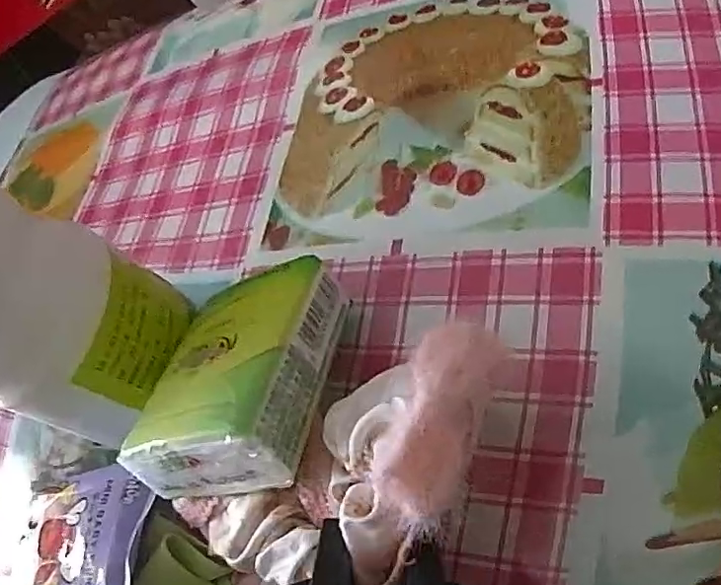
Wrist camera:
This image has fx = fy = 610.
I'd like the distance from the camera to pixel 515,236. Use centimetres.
16.5cm
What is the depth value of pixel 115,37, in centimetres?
60.5cm
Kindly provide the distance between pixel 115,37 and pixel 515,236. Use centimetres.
60.9cm
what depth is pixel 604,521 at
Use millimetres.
121mm
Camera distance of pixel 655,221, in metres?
0.147m
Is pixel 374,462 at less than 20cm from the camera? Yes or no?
yes
